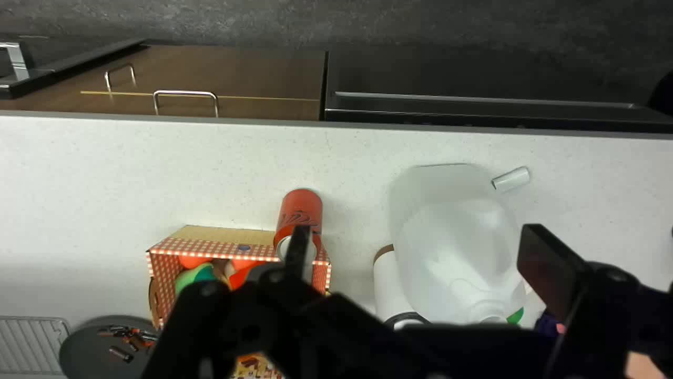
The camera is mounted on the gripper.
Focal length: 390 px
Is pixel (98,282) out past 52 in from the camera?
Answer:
No
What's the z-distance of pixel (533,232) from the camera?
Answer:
About 5.8 in.
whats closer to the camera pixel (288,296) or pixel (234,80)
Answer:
Pretty sure it's pixel (288,296).
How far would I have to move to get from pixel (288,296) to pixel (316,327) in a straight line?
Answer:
~0.8 in
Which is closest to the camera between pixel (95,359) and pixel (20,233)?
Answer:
That's pixel (20,233).
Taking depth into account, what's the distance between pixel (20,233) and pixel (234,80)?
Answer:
It's about 18.9 in.
